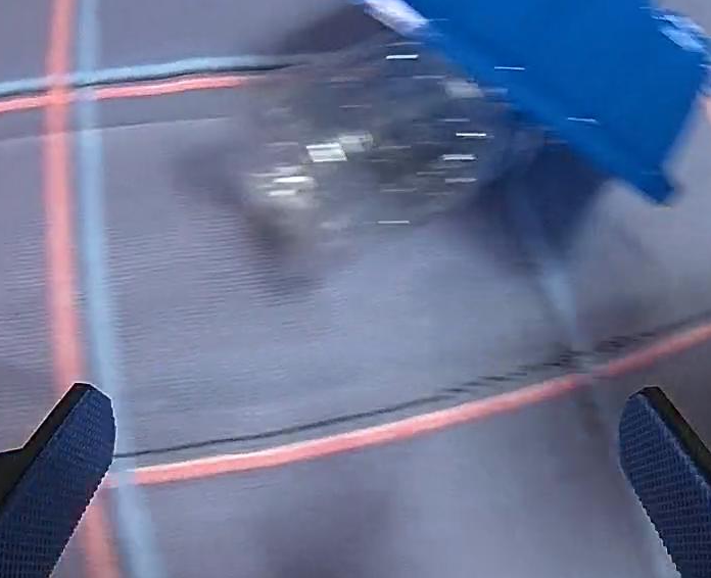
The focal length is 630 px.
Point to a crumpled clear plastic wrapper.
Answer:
(350, 161)

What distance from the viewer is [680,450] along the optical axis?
0.087 metres

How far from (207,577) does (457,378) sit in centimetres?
10.3

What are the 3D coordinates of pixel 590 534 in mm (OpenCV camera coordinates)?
(78, 85, 191)

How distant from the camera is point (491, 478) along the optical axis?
0.194 metres

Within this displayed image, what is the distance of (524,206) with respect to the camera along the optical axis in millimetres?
248

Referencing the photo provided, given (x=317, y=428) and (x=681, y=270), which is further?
(x=681, y=270)

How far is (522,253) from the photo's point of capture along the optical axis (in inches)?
9.33

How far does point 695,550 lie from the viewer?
0.263ft

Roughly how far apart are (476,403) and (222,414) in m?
0.083

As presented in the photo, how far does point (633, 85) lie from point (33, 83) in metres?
0.228

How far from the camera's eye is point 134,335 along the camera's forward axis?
19.0 centimetres

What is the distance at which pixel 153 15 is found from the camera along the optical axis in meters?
0.254

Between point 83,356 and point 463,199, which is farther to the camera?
point 463,199

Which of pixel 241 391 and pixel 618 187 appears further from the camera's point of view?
pixel 618 187

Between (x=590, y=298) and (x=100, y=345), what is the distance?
0.588ft

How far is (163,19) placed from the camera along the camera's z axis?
25.4 cm

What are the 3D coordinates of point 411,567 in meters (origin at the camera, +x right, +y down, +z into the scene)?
(0.016, 0.084, 0.175)
